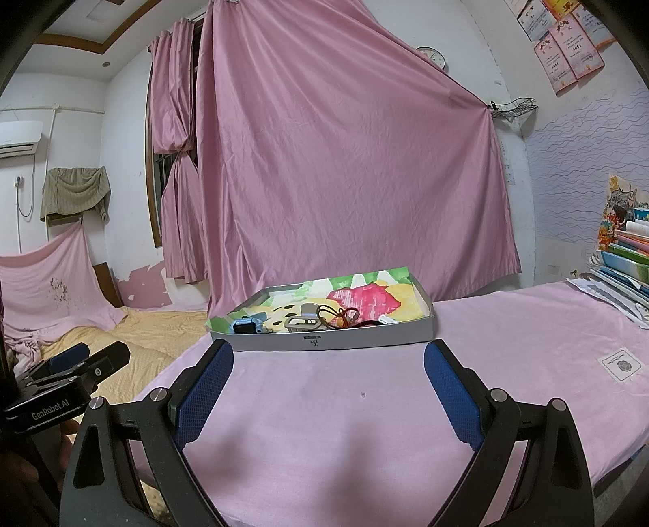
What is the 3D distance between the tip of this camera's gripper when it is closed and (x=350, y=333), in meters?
0.195

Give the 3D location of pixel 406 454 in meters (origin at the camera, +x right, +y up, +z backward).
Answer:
(0.063, -0.143, -0.152)

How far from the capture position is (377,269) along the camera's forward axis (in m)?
1.151

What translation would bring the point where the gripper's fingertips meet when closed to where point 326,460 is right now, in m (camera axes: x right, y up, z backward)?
(-0.001, -0.116, -0.032)

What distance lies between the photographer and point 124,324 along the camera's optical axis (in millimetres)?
1530

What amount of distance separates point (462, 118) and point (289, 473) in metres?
1.408

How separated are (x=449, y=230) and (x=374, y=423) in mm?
1063

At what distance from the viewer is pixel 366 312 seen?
1.448 feet

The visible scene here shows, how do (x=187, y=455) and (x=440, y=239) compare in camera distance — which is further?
(x=440, y=239)

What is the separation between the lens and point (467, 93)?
33.99 inches

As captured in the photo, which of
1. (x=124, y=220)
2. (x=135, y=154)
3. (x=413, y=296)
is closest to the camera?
(x=413, y=296)

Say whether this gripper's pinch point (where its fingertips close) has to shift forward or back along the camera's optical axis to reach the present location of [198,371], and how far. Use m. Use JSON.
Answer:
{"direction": "back", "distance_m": 0.049}

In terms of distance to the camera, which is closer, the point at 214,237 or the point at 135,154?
the point at 214,237

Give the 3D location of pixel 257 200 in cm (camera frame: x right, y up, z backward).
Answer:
(-33.8, 35.8, -115.6)

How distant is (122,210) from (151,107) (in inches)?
39.43

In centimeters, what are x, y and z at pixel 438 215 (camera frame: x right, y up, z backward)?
(52.6, 27.1, -106.6)

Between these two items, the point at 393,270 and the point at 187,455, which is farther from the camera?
the point at 393,270

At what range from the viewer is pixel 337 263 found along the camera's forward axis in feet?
3.852

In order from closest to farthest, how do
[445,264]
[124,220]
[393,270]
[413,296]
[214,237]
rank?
[413,296], [393,270], [445,264], [214,237], [124,220]

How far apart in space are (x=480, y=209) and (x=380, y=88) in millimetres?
775

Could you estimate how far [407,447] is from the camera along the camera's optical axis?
159 mm

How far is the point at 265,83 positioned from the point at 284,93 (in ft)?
0.483

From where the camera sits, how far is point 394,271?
54.0 cm

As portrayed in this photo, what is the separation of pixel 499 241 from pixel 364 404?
1.196 m

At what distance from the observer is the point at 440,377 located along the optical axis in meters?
0.091

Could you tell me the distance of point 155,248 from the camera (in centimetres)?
166.2

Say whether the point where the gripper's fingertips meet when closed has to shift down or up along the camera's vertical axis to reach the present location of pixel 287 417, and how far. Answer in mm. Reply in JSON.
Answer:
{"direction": "down", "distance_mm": 108}
